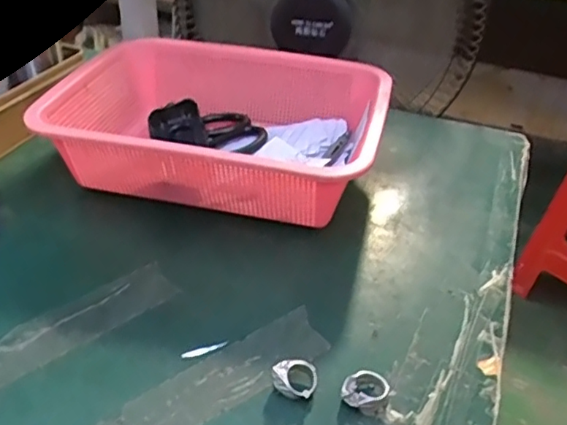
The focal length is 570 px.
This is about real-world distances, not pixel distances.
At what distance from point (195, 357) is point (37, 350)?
0.107 meters

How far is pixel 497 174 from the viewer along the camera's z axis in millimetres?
577

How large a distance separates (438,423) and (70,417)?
0.224 metres

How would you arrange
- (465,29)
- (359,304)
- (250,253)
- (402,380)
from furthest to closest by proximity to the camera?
(465,29) > (250,253) > (359,304) > (402,380)

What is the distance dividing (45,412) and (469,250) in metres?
0.345

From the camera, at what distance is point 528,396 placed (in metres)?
1.176

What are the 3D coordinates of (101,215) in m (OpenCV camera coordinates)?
(-0.161, 0.003, 0.505)

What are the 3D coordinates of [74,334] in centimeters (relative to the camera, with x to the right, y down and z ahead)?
(-14.6, 8.5, 39.7)

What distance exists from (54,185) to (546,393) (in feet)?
3.566

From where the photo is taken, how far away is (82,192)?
530mm

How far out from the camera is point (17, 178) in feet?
1.771

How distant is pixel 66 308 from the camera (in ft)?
1.370

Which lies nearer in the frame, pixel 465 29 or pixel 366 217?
pixel 366 217

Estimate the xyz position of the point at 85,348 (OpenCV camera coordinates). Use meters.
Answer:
(-0.135, 0.093, 0.387)

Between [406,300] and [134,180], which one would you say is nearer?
[406,300]

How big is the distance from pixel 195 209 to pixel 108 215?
0.077 metres

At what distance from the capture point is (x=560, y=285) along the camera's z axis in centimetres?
133.3

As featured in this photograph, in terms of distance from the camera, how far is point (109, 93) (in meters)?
0.590

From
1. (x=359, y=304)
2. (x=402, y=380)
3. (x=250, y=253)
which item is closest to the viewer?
(x=402, y=380)

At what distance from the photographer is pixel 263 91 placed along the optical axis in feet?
2.048

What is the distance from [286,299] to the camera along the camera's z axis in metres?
0.426

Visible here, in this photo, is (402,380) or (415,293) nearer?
(402,380)

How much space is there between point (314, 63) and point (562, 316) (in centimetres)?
103.7
